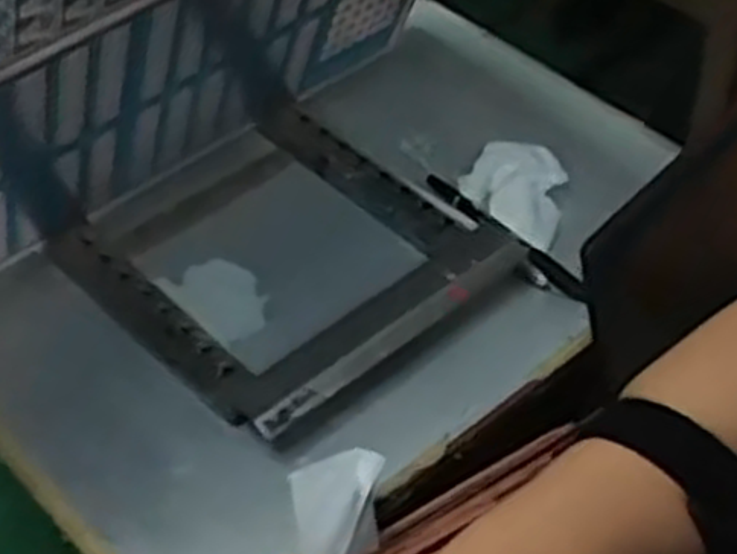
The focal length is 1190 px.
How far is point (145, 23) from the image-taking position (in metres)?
0.588

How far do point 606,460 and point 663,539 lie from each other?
0.032 metres

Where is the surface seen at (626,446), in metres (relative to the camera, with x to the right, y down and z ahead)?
(0.088, 0.058, 0.401)

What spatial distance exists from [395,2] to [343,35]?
0.149 ft

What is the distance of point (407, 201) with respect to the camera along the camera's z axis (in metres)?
0.755

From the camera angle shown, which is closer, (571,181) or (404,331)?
(404,331)

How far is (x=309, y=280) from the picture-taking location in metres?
0.732

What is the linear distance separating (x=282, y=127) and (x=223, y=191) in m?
0.062

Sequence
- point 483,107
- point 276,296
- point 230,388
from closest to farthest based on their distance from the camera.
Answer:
point 230,388 < point 276,296 < point 483,107

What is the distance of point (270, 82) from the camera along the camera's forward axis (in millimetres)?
807

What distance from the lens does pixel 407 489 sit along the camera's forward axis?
0.620m

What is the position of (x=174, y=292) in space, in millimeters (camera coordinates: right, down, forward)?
(-117, 10, 726)

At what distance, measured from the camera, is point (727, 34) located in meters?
0.684

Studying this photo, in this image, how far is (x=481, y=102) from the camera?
83.8 centimetres

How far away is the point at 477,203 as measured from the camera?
751mm

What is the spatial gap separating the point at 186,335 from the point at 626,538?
34.5 centimetres

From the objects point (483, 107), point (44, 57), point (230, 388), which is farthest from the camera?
point (483, 107)

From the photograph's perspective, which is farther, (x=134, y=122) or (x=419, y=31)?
(x=419, y=31)

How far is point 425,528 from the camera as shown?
600 mm

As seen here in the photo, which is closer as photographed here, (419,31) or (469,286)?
(469,286)

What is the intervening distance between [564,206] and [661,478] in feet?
1.235

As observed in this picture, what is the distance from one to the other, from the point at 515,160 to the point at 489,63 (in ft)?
0.444

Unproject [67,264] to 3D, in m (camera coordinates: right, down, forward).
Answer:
(-0.182, -0.008, 0.730)
